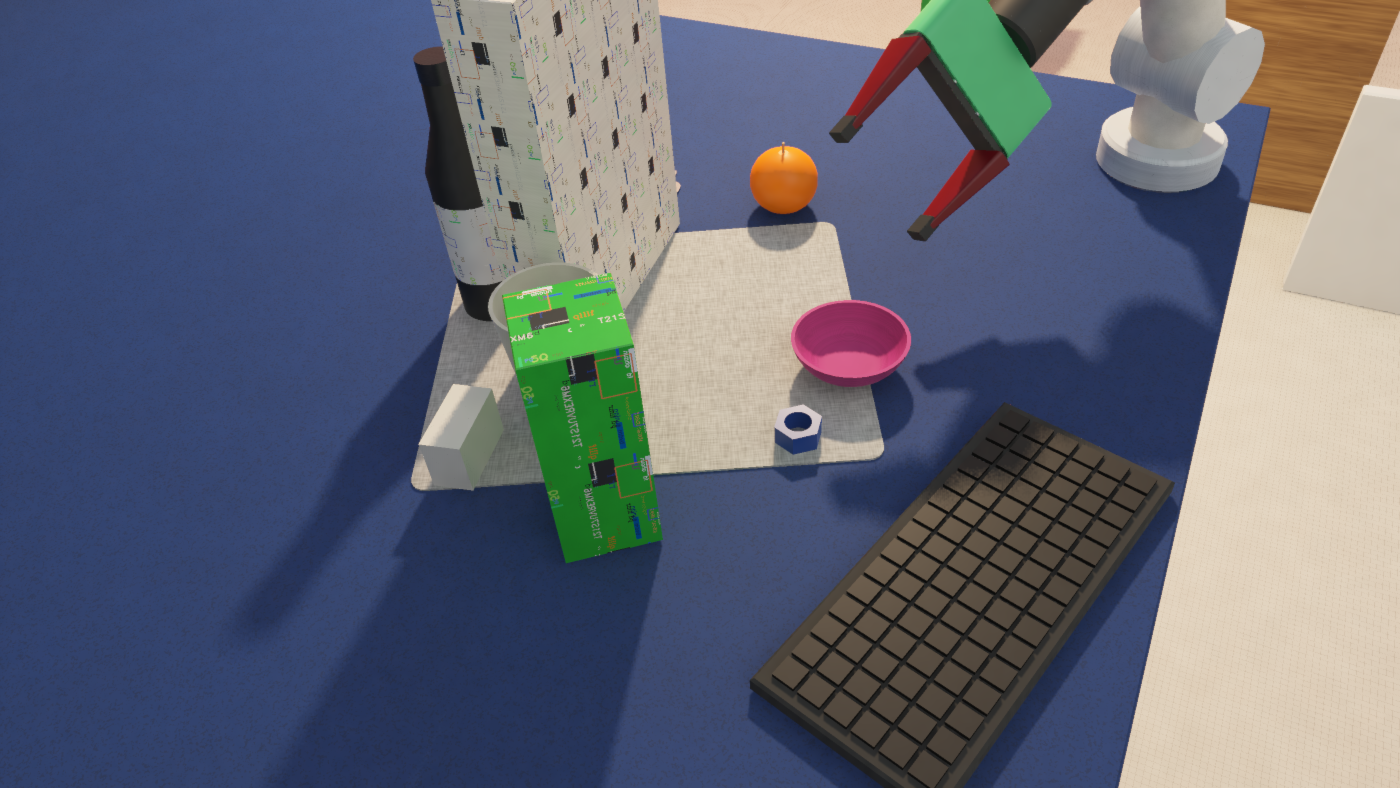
Of the two, the spot at pixel <454, 400> and the keyboard @ <962, 602>, which is closest to the camera? Reply in plain English. Measured from the camera, the closer of the spot at pixel <454, 400> and the keyboard @ <962, 602> is the keyboard @ <962, 602>.
Of the two, the bowl @ <850, 342> and the box @ <585, 414>, which is closest to the camera? Reply in plain English. Measured from the camera, the closer of the bowl @ <850, 342> and the box @ <585, 414> is the box.
Of the two, the nut @ <798, 420> and the spot at pixel <275, 732>, which is closest to the camera? Reply in plain English. Measured from the camera, the closer of the nut @ <798, 420> and the spot at pixel <275, 732> is the spot at pixel <275, 732>.
Of the two, the spot at pixel <421, 167> and the spot at pixel <1089, 707>, which is closest to the camera? Reply in plain English. Measured from the camera, the closer of the spot at pixel <421, 167> and the spot at pixel <1089, 707> is the spot at pixel <1089, 707>.
